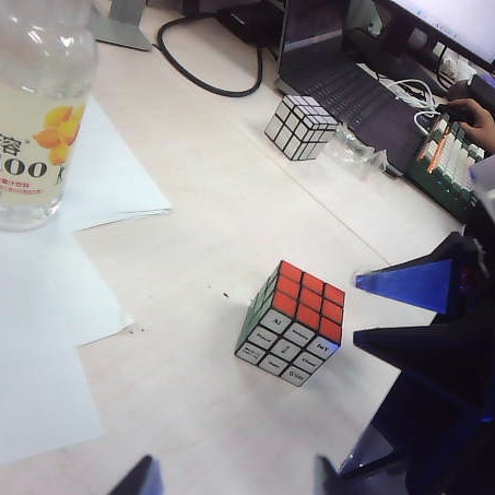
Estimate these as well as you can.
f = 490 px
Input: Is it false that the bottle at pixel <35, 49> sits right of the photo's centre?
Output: yes
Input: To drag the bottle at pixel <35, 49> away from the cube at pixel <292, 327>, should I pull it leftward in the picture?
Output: yes
